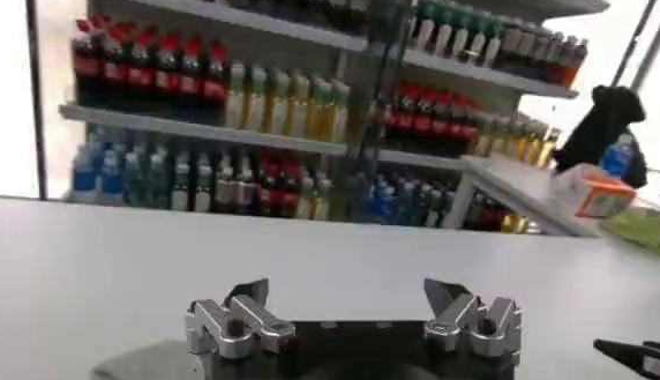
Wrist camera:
the point at (343, 304) distance from lens	42.1 cm
3D dist the shirt seen at (147, 374) to the point at (234, 269)	16.0 cm
front-most of the point at (158, 318), the shirt seen at (147, 374)	the shirt seen at (147, 374)
distance from camera to the point at (478, 34)	139.6 cm
